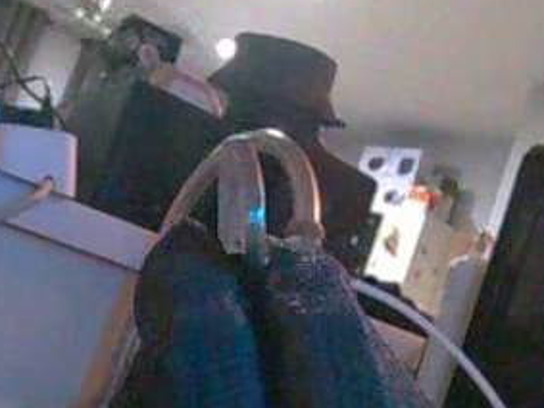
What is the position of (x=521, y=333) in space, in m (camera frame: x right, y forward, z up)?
(0.224, 0.736, -0.119)

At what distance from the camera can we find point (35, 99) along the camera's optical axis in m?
0.63

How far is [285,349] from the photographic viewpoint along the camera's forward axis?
7.2 centimetres

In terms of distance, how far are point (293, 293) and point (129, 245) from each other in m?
0.61

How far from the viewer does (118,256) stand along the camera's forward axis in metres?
0.68

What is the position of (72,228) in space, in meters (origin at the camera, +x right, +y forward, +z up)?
(-0.170, 0.645, -0.021)

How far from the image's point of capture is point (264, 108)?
880 millimetres

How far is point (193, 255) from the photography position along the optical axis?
88 millimetres

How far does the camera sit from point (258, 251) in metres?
0.09

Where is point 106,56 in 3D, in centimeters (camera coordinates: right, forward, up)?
(-19.9, 91.9, 17.5)

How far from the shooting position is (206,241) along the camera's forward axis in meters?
0.10

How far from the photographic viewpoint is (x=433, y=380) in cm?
79.4

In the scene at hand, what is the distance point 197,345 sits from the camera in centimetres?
6.8
